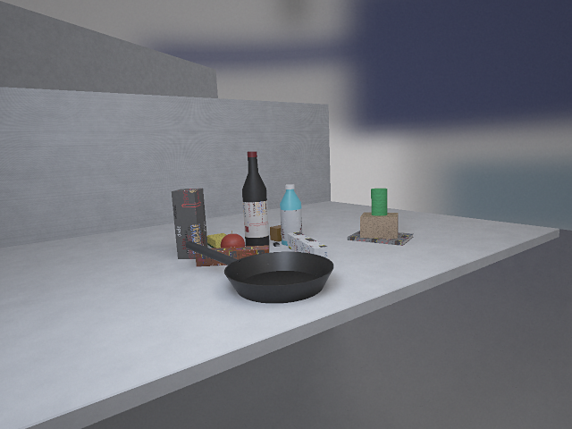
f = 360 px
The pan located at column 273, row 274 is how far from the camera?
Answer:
33.8 in
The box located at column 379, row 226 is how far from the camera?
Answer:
44.6 in
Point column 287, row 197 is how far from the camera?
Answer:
44.4 in
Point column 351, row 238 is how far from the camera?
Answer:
46.1 in
